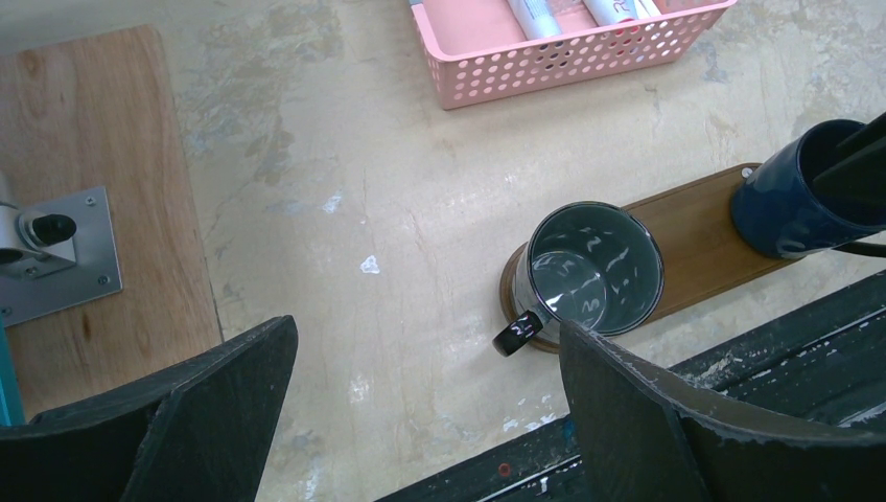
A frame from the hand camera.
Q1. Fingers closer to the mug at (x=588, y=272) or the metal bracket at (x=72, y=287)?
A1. mug

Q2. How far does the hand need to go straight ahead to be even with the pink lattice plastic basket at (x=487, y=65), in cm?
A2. 30.2

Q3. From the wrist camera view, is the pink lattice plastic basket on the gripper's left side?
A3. no

